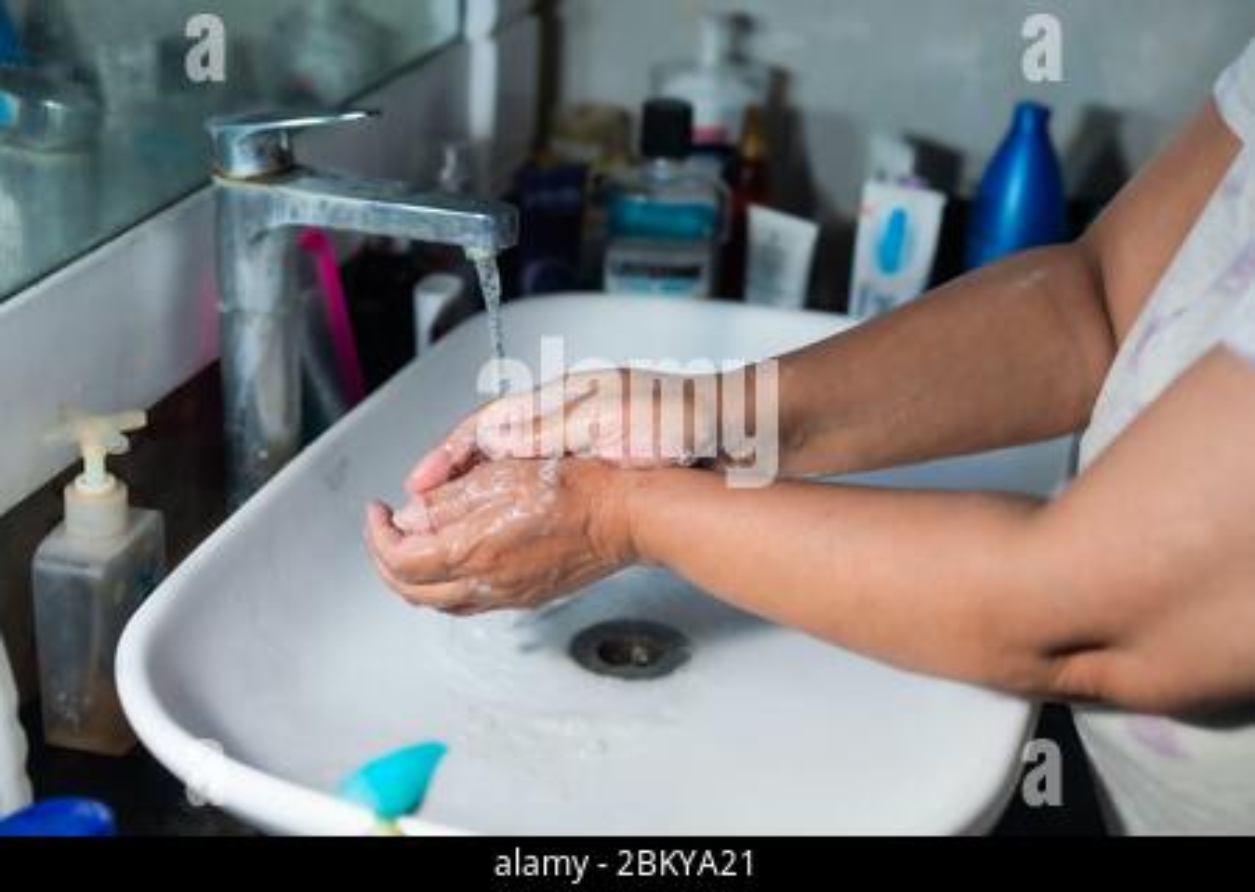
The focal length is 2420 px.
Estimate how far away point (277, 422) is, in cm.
144.3
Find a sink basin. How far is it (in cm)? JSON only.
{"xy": [511, 681], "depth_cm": 136.2}
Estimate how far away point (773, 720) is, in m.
1.34
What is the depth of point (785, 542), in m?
1.20
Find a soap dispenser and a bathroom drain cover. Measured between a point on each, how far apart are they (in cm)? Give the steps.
Soap dispenser: pixel (93, 589), depth: about 128.9 cm
Bathroom drain cover: pixel (631, 648), depth: about 141.1 cm
Offset across the image: about 28.9 cm
Depth offset = 141.1 - 128.9 = 12.2 cm
Distance = sqrt(offset across the image^2 + depth offset^2) = sqrt(28.9^2 + 12.2^2) = 31.4 cm
